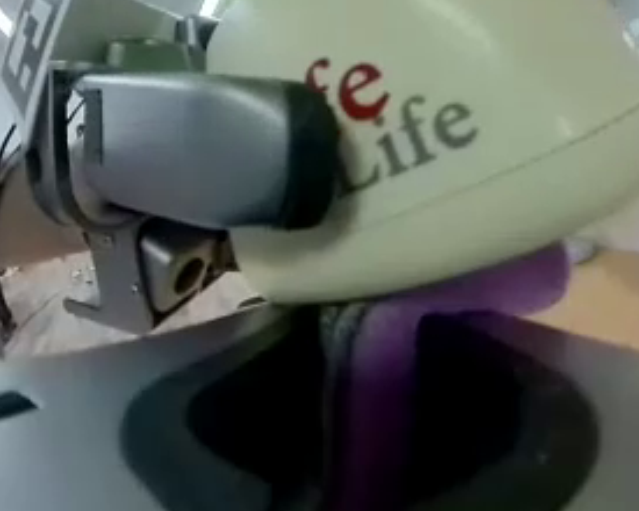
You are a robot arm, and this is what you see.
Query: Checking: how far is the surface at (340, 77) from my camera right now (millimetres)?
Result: ~67 millimeters.
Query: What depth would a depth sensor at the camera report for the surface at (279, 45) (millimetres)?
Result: ~73 millimeters.
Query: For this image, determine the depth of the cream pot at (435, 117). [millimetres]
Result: ~60 millimeters.
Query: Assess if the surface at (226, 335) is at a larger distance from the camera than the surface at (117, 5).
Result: No.
